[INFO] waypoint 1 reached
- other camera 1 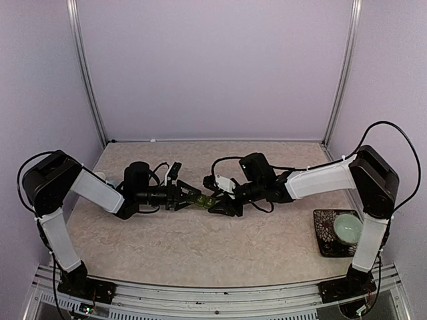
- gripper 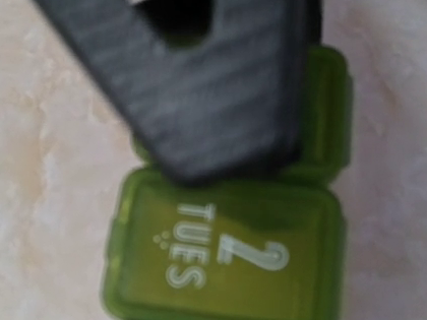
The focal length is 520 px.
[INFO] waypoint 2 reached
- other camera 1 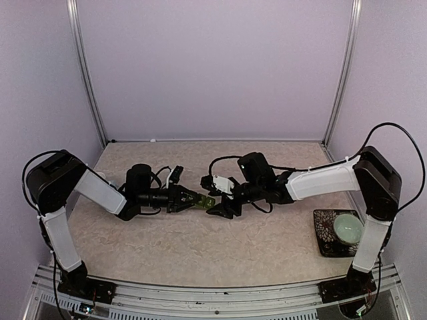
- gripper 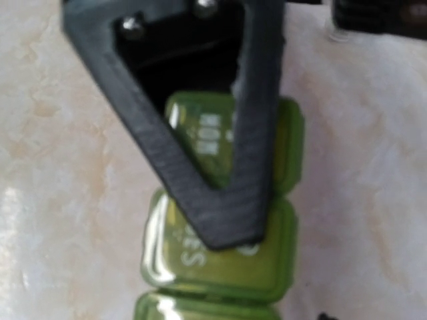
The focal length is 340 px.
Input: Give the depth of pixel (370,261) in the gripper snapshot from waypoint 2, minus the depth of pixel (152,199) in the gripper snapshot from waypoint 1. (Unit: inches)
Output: 4.8 in
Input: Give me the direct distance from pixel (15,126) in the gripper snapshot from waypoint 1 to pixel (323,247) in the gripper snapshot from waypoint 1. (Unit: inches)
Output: 6.9 in
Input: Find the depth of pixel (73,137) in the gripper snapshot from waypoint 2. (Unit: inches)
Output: 8.9 in
